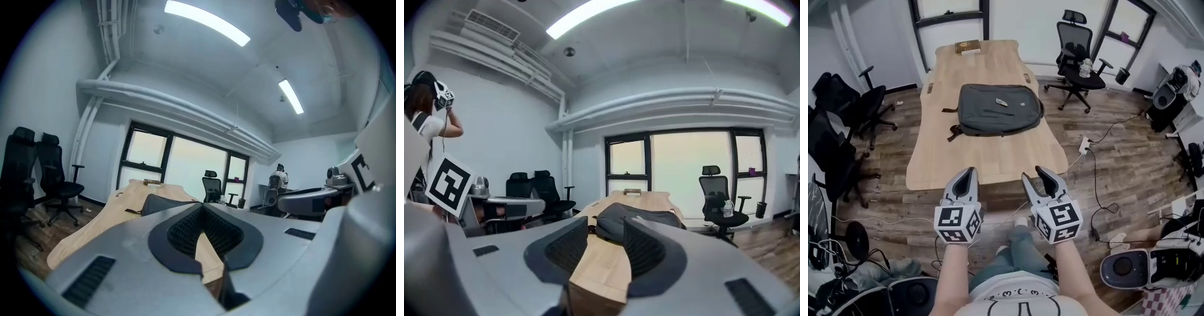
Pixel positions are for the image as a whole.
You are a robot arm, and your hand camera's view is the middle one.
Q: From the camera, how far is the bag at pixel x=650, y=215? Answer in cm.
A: 55.3 cm
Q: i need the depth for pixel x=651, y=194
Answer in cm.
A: 116.7 cm
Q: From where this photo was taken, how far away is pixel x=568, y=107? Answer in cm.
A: 238.4 cm
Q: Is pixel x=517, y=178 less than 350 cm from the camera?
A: yes
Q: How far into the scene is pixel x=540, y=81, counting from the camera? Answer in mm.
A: 1589 mm
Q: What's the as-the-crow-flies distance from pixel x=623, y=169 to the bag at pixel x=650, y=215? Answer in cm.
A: 157.9 cm
